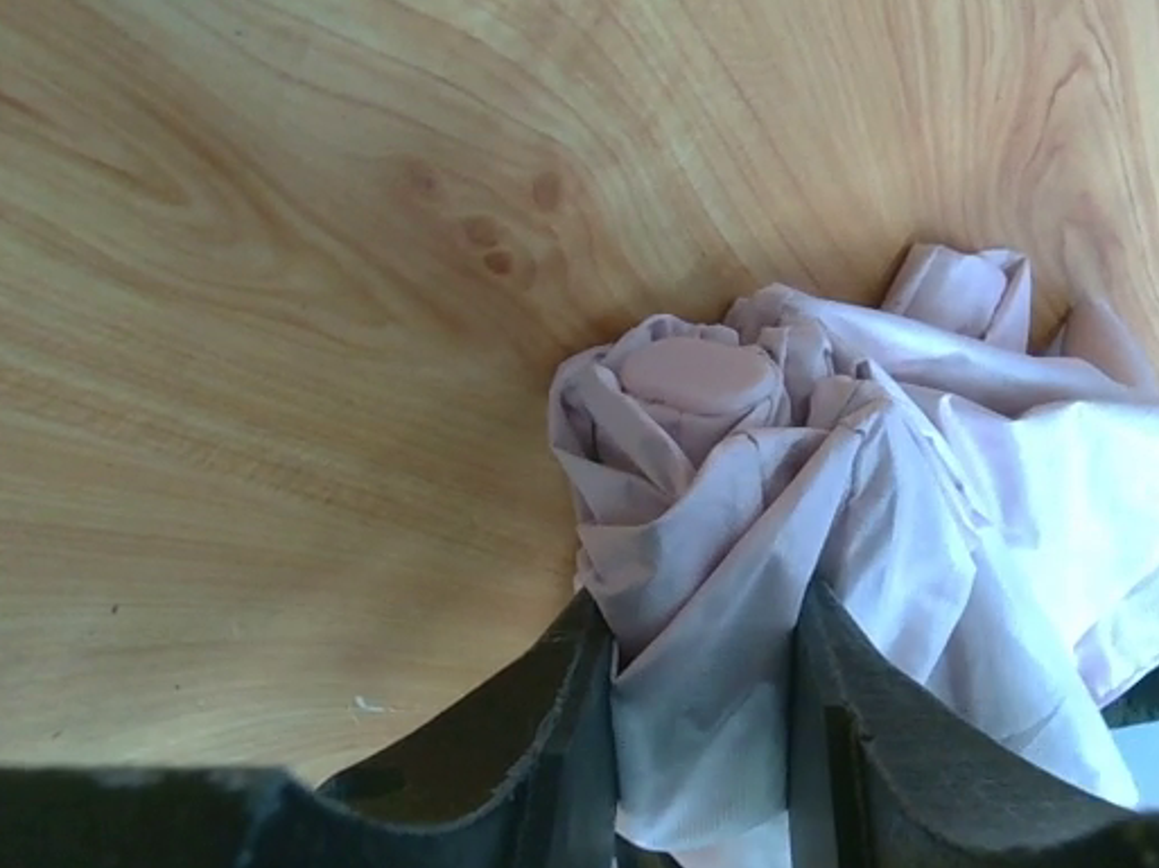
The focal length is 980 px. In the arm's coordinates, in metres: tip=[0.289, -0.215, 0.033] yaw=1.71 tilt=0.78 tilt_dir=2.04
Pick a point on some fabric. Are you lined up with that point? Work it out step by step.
Fabric: at (1042, 516)
Where the gripper would land, going straight down: (586, 492)
Gap right in the picture ≈ 0.058 m
Gap up in the picture ≈ -0.004 m
Picture right, in the arm's axes = (cos(yaw), sin(yaw)) = (cos(1.71), sin(1.71)) = (-0.139, 0.990)
Picture up, in the arm's axes = (-sin(yaw), cos(yaw)) = (-0.990, -0.139)
Move = gap right × picture right + gap up × picture up = 0.058 × (-0.139, 0.990) + (-0.004) × (-0.990, -0.139) = (-0.004, 0.058) m
Goal = tip + move = (0.289, -0.215) + (-0.004, 0.058) = (0.285, -0.157) m
Distance to move = √((-0.004)² + 0.058²) = 0.058 m
Lined up (within 0.02 m)? 0.058 ≥ 0.02, so no
